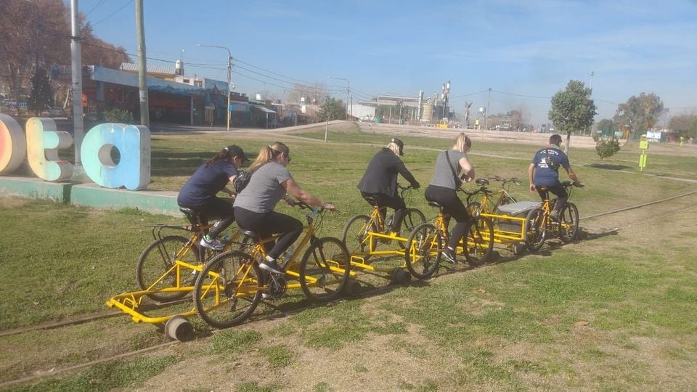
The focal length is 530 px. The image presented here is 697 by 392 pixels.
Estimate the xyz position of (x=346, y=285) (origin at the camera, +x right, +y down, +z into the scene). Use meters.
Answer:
(-0.02, 1.06, 6.26)

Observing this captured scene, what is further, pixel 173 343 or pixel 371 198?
pixel 371 198

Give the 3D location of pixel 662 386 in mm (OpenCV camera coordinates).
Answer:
(2436, 1478, 4109)

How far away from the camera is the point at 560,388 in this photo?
404 centimetres

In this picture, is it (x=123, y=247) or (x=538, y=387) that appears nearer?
(x=538, y=387)

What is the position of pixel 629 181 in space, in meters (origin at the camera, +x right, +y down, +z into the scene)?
(12.06, -0.64, 22.70)

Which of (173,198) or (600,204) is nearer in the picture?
(173,198)

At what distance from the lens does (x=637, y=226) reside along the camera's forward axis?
11781 millimetres

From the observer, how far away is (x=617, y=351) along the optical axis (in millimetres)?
4762

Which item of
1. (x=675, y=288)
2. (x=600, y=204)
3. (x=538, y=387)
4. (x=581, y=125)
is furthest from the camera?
(x=581, y=125)

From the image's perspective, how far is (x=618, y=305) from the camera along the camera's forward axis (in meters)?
6.04

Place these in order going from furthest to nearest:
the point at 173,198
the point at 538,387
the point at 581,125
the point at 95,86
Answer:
the point at 95,86 > the point at 581,125 > the point at 173,198 > the point at 538,387

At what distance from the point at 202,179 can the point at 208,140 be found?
2961cm

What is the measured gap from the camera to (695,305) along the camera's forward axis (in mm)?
6074

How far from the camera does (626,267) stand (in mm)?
7883

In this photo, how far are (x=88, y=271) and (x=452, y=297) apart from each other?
452cm

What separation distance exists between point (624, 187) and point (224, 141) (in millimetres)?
24339

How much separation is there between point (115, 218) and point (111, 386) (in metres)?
6.06

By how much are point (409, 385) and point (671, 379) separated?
6.95 ft

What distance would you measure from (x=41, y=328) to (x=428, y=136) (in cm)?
7157

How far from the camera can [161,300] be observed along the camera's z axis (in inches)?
227

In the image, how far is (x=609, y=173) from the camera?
24875 mm

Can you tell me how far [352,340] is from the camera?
4.89m
